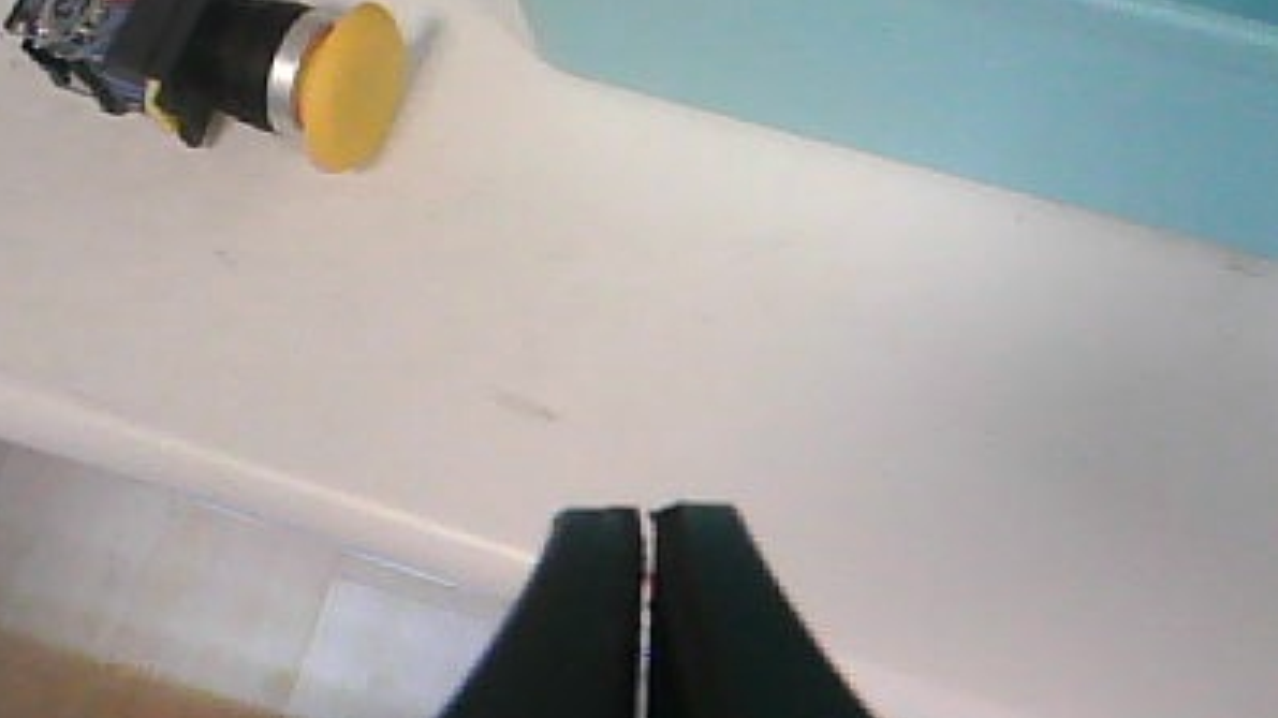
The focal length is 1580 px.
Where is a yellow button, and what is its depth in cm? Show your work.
Location: (352, 82)
Edges: (350, 11), (350, 169)
Apparent size = 169 − 11 = 158 px
Real size ≈ 3.7 cm
Distance = focal length × real size ÷ apparent size = 1580 × 3.7 ÷ 158 = 37.0 cm
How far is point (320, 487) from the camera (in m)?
0.35
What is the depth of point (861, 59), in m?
0.33
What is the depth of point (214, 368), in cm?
35.9
